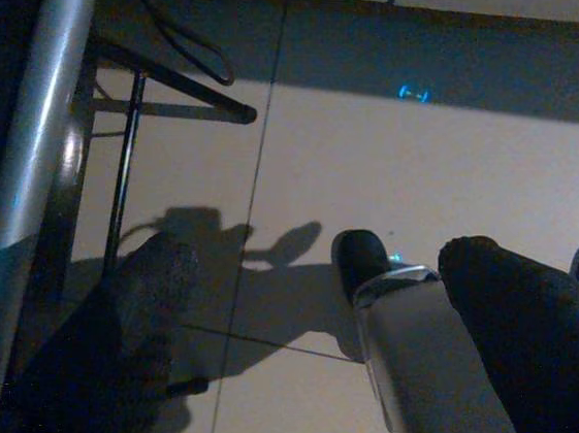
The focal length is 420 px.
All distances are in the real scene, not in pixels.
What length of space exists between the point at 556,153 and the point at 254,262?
0.445 metres

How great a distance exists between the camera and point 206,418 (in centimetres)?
63.9

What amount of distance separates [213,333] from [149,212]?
0.687 ft

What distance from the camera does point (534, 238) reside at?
0.566 m

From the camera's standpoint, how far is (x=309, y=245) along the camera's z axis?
0.613 m

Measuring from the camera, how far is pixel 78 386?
6.0 centimetres

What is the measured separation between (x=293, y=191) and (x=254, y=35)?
237 mm

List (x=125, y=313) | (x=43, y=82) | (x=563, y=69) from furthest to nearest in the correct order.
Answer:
(x=563, y=69), (x=43, y=82), (x=125, y=313)

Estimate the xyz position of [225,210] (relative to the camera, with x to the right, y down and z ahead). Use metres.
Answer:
(-0.097, -0.008, 0.634)

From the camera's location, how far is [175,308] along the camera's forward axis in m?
0.092

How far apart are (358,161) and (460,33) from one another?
22.2 centimetres

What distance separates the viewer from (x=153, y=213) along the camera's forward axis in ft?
2.119

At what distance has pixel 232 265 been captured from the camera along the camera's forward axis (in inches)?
24.86

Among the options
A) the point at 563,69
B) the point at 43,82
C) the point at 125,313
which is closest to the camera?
the point at 125,313

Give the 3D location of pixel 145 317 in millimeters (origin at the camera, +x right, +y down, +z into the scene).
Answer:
(-26, 18, 75)

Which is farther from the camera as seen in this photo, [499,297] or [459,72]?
[459,72]

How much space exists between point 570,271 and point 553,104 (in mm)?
226

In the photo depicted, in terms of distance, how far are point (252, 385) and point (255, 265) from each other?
0.180 meters

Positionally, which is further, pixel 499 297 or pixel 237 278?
pixel 237 278

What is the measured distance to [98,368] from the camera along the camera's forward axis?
0.205 ft

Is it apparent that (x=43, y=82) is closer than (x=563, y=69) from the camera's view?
Yes

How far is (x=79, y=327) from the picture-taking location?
2.68 inches

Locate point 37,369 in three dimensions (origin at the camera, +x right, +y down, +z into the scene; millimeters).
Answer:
(-38, 23, 62)
